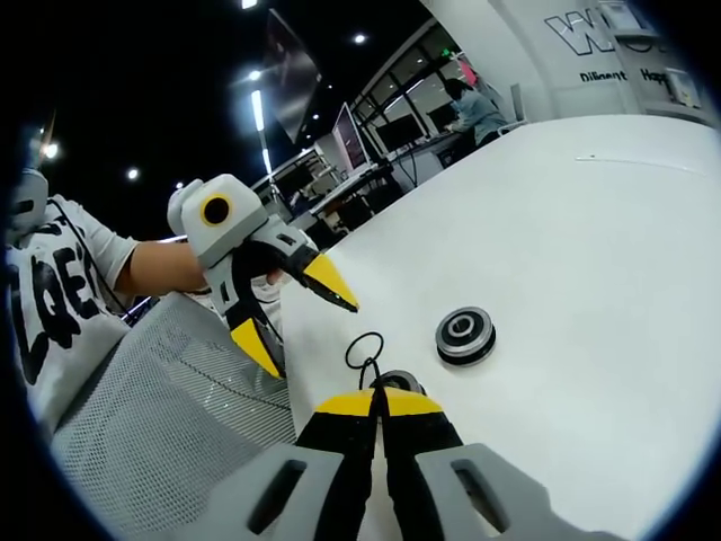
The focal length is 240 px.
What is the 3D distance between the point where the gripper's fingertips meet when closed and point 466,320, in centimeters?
7.7

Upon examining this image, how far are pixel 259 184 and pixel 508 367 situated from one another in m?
5.246

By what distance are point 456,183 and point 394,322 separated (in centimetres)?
41.8

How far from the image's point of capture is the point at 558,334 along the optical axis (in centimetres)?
11.7

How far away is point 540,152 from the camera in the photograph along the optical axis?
38.4 cm

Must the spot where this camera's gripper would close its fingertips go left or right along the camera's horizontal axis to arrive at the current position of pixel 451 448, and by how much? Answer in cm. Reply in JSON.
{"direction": "right", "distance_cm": 2.0}

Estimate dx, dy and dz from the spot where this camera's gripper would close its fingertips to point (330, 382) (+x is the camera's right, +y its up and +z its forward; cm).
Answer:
(-4.1, -3.7, 8.2)

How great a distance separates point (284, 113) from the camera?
799mm

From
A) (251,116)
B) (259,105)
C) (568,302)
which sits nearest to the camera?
(568,302)

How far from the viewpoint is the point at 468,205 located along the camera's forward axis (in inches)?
14.30

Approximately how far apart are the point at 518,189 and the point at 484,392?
32.3 centimetres

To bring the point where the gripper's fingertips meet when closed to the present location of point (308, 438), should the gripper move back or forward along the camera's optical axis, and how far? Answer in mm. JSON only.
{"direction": "back", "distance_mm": 65}

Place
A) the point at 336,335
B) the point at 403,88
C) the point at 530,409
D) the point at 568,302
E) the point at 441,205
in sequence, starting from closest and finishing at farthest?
the point at 530,409, the point at 568,302, the point at 336,335, the point at 441,205, the point at 403,88

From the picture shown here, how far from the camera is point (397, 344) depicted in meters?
0.203

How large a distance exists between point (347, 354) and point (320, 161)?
488.6 cm

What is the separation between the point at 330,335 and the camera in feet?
0.910

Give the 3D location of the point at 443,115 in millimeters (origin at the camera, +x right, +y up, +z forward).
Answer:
(955, 2097, 2483)

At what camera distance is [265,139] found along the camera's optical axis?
3.253m

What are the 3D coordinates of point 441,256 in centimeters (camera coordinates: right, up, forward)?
(8.7, 2.5, 28.3)

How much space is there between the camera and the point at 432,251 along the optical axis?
305mm

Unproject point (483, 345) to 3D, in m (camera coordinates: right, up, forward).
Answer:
(0.074, -0.044, 0.137)

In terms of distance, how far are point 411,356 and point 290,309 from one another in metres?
0.304

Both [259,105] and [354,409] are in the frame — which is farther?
[259,105]

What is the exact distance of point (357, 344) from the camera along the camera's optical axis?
0.235m

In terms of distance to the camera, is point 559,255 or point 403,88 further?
point 403,88

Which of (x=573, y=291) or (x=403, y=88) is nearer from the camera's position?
(x=573, y=291)

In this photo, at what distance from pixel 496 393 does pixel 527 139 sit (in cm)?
76.7
